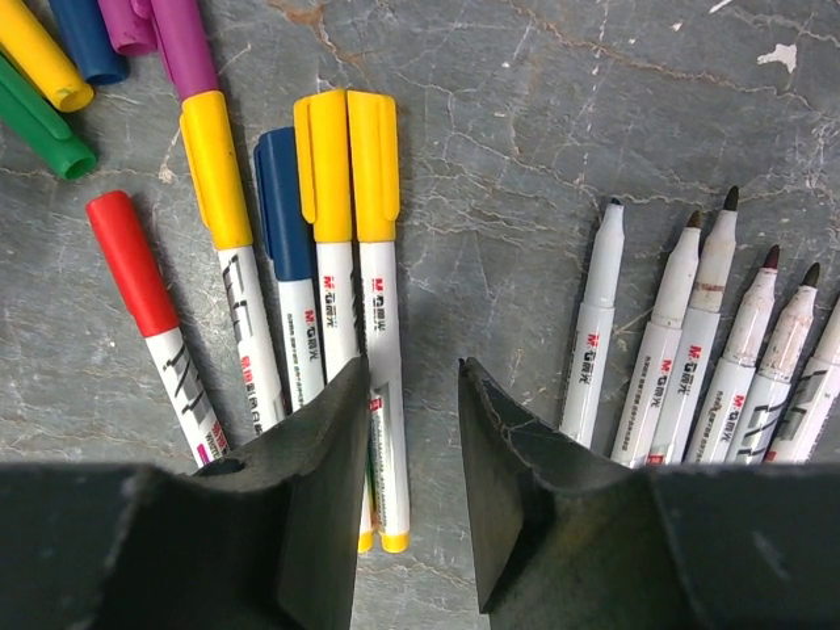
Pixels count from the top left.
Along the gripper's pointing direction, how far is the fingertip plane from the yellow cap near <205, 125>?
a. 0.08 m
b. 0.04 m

b

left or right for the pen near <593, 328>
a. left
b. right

b

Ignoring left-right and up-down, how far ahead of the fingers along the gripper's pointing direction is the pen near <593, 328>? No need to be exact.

0.01 m

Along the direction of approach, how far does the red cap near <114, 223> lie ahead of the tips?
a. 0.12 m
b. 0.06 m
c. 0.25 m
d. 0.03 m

d

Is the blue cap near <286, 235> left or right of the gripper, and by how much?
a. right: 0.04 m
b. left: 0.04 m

b

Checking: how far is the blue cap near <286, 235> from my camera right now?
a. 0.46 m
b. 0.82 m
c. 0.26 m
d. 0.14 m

d

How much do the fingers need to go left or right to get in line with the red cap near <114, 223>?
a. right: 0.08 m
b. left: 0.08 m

b

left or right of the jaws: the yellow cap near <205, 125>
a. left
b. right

a

